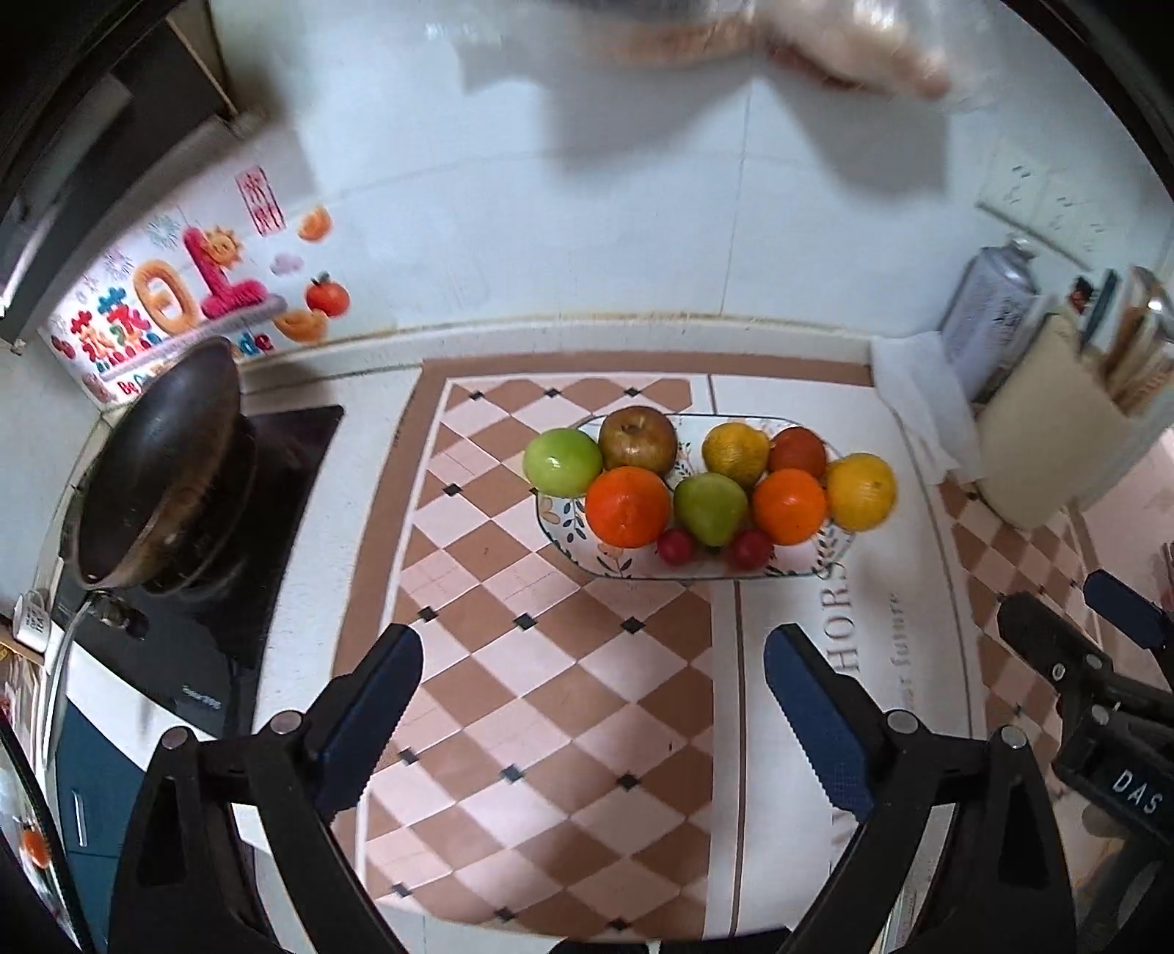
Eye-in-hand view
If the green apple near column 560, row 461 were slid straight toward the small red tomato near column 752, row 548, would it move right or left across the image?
right
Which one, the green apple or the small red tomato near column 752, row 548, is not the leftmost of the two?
the small red tomato
